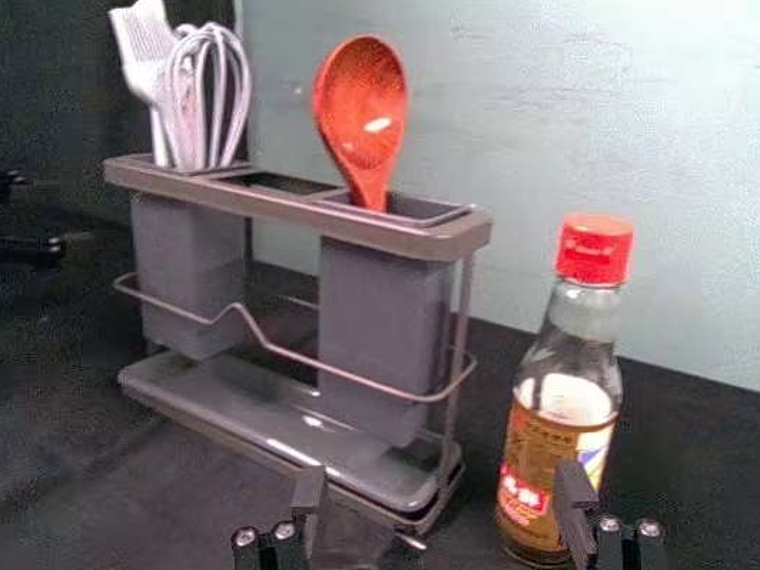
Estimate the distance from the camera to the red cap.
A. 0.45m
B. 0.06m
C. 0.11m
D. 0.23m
D.
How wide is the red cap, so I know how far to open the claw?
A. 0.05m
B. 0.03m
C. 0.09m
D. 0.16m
B.
